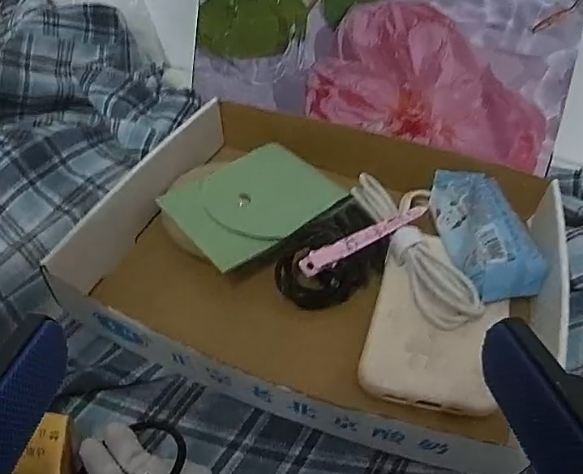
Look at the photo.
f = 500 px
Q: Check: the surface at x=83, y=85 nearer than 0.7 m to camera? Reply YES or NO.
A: YES
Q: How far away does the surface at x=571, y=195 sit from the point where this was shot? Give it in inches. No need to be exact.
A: 13 in
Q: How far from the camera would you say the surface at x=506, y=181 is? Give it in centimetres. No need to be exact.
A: 29 cm
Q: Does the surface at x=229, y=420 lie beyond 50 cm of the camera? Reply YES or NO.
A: NO
